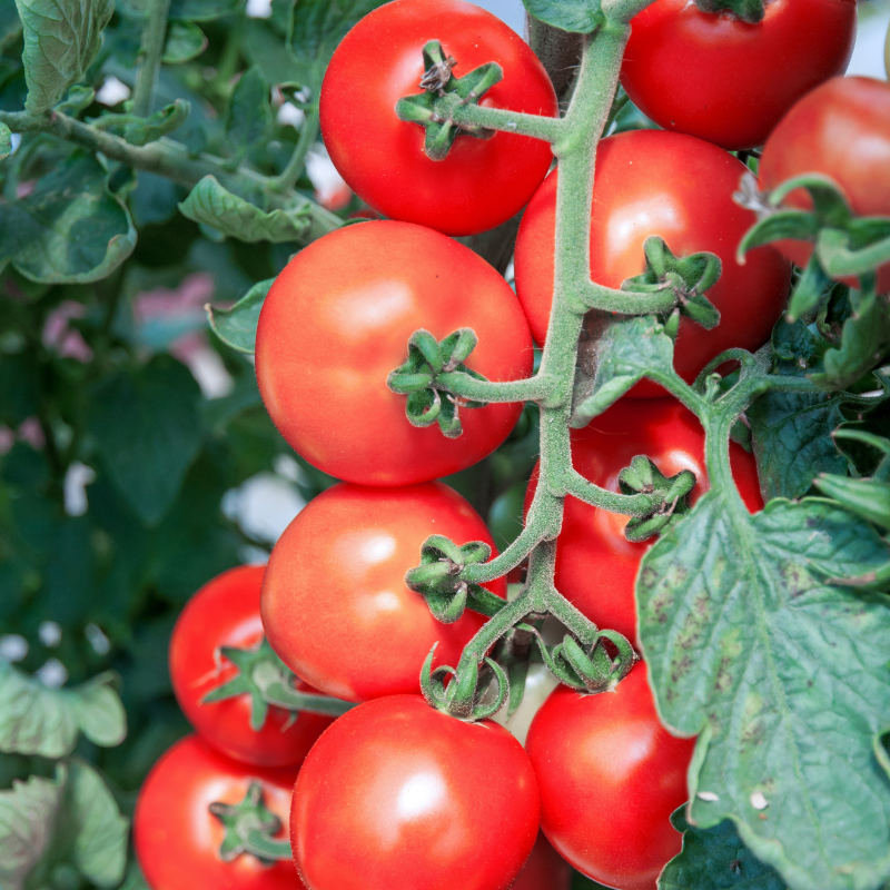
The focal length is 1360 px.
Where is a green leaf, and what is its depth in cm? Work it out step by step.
Pixel: (147, 432)
Edges: (147, 523), (151, 361)
Apparent size = sqrt((151 - 147)^2 + (523 - 361)^2) = 162 px
Real size ≈ 6.1 cm
Distance from the camera = focal length * real size / apparent size = 1360 * 6.1 / 162 = 51.2 cm
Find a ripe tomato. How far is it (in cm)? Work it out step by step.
Pixel: (369, 342)
Edges: (292, 444), (474, 255)
Apparent size = sqrt((474 - 292)^2 + (444 - 255)^2) = 262 px
Real size ≈ 5.9 cm
Distance from the camera = focal length * real size / apparent size = 1360 * 5.9 / 262 = 30.6 cm
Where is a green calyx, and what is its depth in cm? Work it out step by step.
Pixel: (446, 100)
Edges: (426, 155), (456, 61)
Apparent size = sqrt((456 - 426)^2 + (155 - 61)^2) = 99 px
Real size ≈ 2.1 cm
Distance from the camera = focal length * real size / apparent size = 1360 * 2.1 / 99 = 28.8 cm
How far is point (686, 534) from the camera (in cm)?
27.4
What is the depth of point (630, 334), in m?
0.285
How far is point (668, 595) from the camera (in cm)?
27.0
